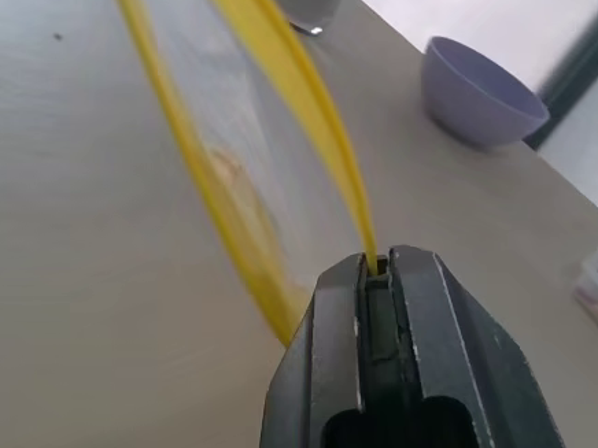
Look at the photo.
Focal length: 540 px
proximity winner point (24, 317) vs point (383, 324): point (383, 324)
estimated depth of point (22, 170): 22.1 cm
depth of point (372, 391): 6.7 cm
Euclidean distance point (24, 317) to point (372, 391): 14.6 cm
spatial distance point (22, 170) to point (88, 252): 4.7 cm
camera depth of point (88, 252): 20.7 cm
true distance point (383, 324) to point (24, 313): 14.3 cm
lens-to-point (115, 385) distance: 17.3 cm
